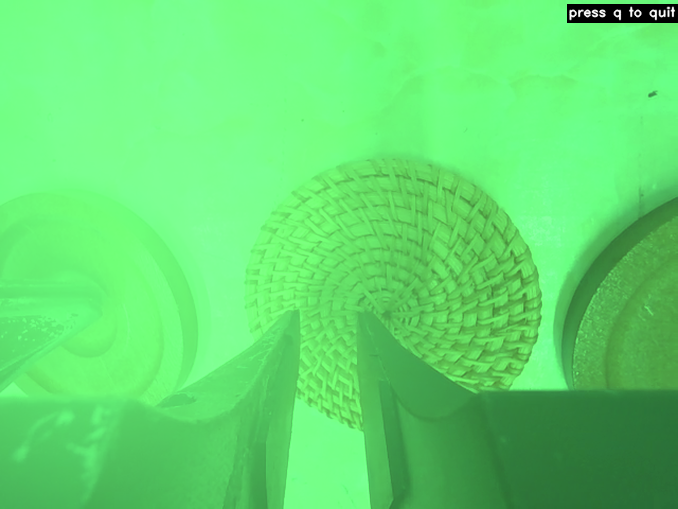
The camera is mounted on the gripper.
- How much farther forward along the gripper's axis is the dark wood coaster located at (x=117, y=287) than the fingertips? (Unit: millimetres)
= 20
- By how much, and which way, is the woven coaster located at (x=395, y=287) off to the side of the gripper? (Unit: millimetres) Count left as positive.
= -24
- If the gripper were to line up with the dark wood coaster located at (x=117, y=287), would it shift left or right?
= left
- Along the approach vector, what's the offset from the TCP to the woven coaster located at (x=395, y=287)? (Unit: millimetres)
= 7
